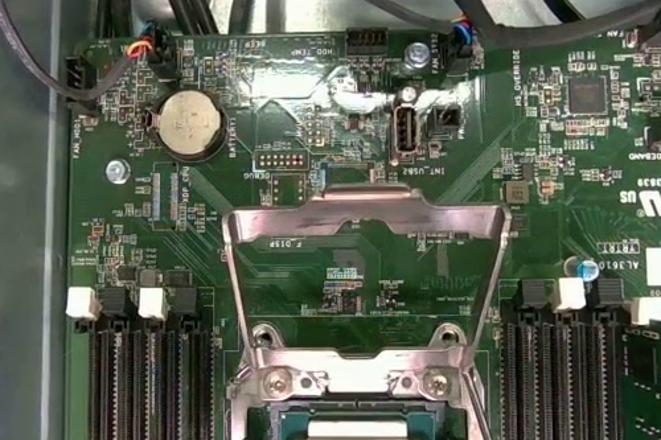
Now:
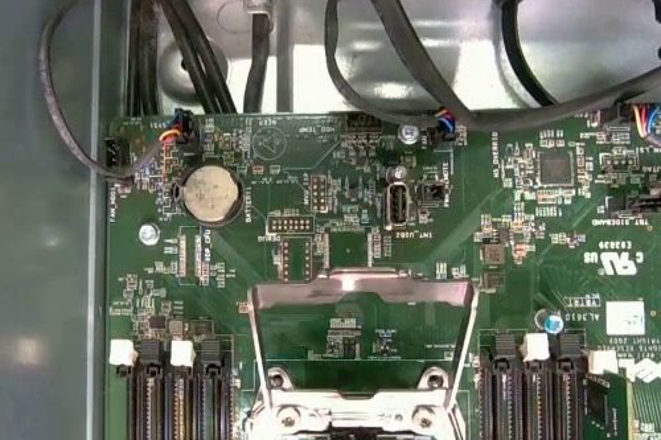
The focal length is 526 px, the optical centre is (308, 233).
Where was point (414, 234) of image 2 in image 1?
[424, 170]
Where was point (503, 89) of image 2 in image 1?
[523, 12]
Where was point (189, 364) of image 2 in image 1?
[161, 316]
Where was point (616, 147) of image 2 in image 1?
[656, 70]
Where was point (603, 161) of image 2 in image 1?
[641, 87]
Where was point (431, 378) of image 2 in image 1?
[444, 336]
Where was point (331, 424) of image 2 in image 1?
[327, 389]
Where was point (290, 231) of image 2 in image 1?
[280, 168]
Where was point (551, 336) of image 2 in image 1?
[587, 282]
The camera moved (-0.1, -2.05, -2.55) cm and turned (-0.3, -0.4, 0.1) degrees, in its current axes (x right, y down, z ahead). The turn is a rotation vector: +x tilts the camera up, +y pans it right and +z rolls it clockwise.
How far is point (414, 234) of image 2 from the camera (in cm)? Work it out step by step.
In image 1: (424, 170)
Lens distortion: small
Without the rotation = (424, 170) rotated by (0.3, 0.4, -0.1) degrees = (428, 167)
Disparity in y = 167 - 234 = -67 px
Pixels from centre = 167 - 233 = -66 px
Depth = (focal length * move down - pixels from centre * move ahead) / disparity = (526 * (-2.05) - (-66) * (-2.55)) / (-67) = (-1078.3 - 168.3) / (-67) = -1246.6 / (-67) = 18.6 cm
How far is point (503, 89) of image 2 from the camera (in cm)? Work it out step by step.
In image 1: (523, 12)
Lens distortion: small
Without the rotation = (523, 12) rotated by (0.3, 0.4, -0.1) degrees = (527, 8)
Disparity in y = 8 - 89 = -81 px
Pixels from centre = 8 - 233 = -225 px
Depth = (focal length * move down - pixels from centre * move ahead) / disparity = (526 * (-2.05) - (-225) * (-2.55)) / (-81) = (-1078.3 - 573.75) / (-81) = -1652.05 / (-81) = 20.4 cm
